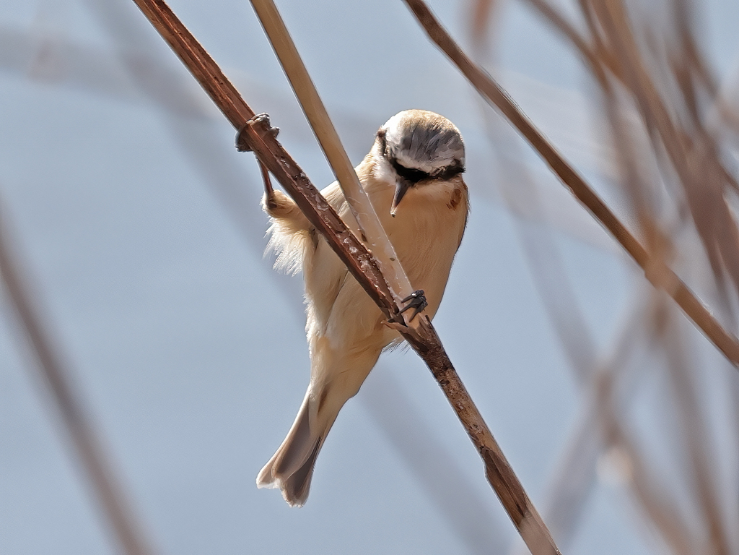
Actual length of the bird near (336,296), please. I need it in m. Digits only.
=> 0.102
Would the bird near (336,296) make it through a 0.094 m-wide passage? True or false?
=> true
